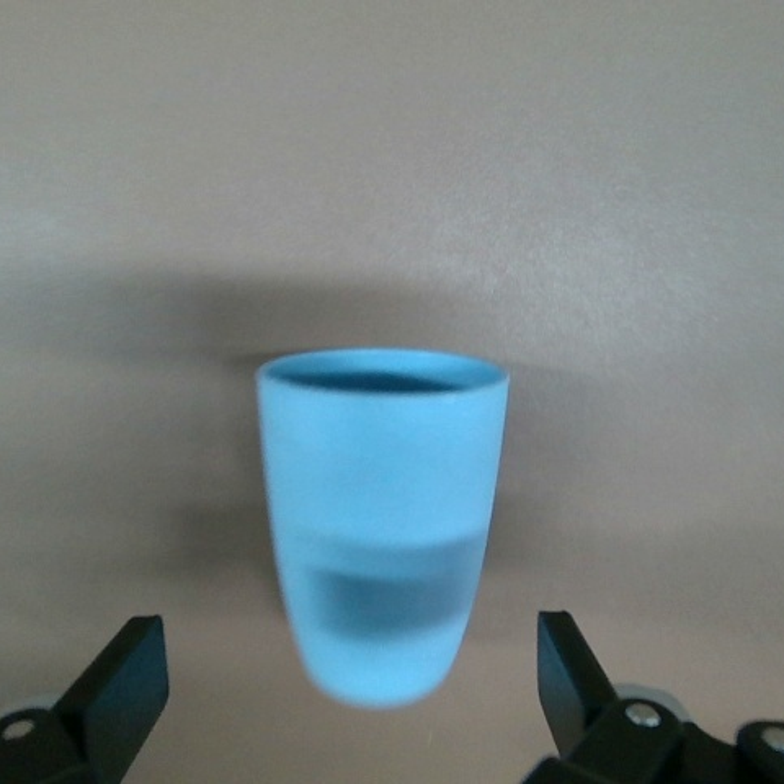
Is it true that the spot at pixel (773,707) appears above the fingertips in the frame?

no

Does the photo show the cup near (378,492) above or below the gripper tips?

above

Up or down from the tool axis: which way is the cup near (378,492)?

up

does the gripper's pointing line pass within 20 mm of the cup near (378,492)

no

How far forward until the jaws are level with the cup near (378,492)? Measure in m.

0.011 m

